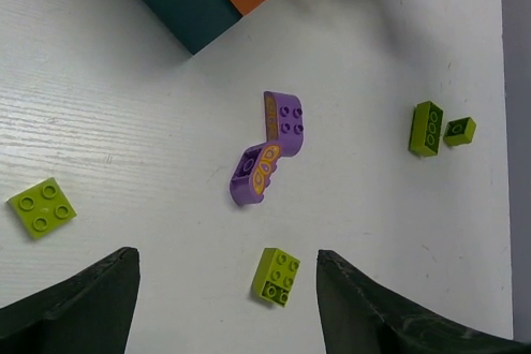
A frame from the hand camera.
If the yellow-green brick at [426, 129] marks the destination, how far should the yellow-green lego at [42, 207] travel left/right, up/down and forward/back as the camera sees it?
(A) right 36.8 cm, up 10.1 cm, forward 24.6 cm
(B) right 36.8 cm, down 10.1 cm, forward 24.6 cm
(C) left 36.8 cm, up 10.1 cm, forward 24.6 cm
(D) left 36.8 cm, down 10.1 cm, forward 24.6 cm
A
Does the yellow-green brick at [426, 129] have a width above 1.8 cm?
(A) No
(B) Yes
B
Would the yellow-green lego at [42, 207] be too wide for fingers opened to 2 cm?
(A) No
(B) Yes
B
